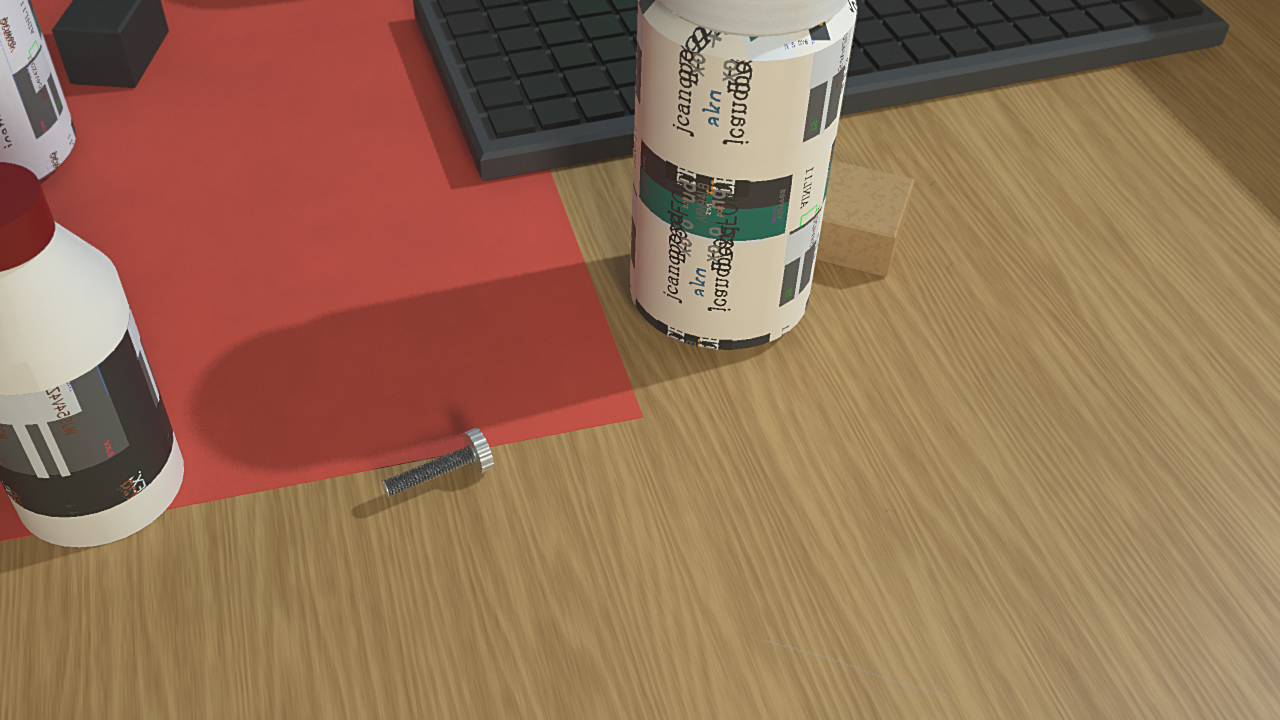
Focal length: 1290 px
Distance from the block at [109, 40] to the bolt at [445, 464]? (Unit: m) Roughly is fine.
0.27 meters
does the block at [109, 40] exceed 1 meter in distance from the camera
no
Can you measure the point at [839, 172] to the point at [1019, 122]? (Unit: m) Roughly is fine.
Straight line: 0.11 meters.
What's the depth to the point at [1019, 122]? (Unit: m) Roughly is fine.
It's about 0.56 meters away.
